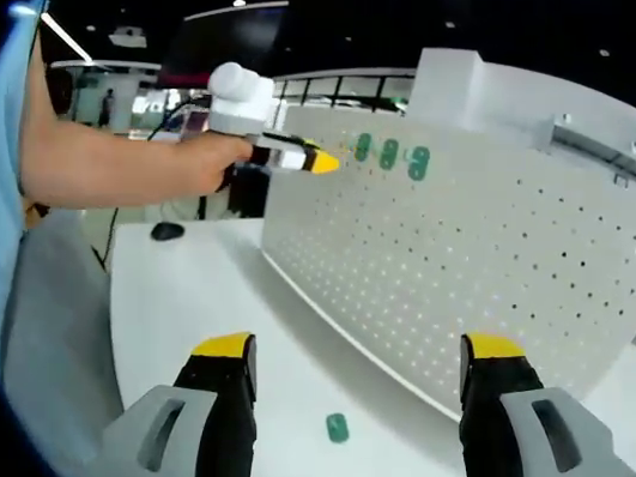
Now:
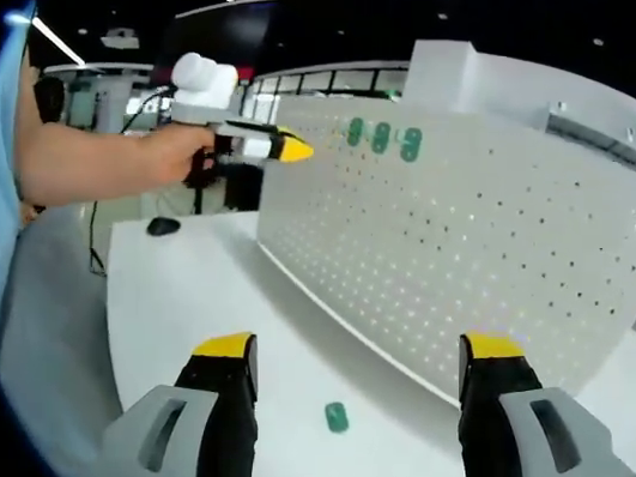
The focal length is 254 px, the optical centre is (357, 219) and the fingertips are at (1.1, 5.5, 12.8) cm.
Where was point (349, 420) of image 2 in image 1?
[349, 431]
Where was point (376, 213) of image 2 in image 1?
[382, 229]
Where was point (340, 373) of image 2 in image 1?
[342, 386]
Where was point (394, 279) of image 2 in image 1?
[398, 295]
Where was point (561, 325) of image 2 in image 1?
[559, 344]
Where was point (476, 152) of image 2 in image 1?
[481, 172]
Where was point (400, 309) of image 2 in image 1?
[402, 325]
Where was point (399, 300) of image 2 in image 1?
[402, 316]
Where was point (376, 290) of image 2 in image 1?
[379, 305]
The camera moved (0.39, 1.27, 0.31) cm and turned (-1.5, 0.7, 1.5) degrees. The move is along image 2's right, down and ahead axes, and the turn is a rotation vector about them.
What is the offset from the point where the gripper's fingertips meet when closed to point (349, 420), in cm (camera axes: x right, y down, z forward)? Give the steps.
Same point in image 1: (349, 431)
Lens distortion: too large to triangulate
Estimated depth ≈ 23.9 cm
Right of the camera ≈ -1.0 cm
Down from the camera ≈ 24.6 cm
From the fingertips = (right, down, depth) - fingertips = (-1.0, 24.6, 23.9) - (1.1, 5.5, 12.8) = (-2.1, 19.1, 11.1) cm
Would the fingertips close on that exact spot? no
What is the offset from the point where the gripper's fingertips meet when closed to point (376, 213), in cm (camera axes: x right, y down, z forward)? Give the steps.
Same point in image 1: (382, 229)
Lens distortion: too large to triangulate
Estimated depth ≈ 35.8 cm
Right of the camera = (x - centre x) * depth / focal length = (376 - 357) * 35.8 / 254 = 2.7 cm
Down from the camera = (y - centre y) * depth / focal length = (213 - 219) * 35.8 / 254 = -0.8 cm
From the fingertips = (right, down, depth) - fingertips = (2.7, -0.8, 35.8) - (1.1, 5.5, 12.8) = (1.6, -6.3, 23.0) cm
Would the fingertips close on that exact spot? no
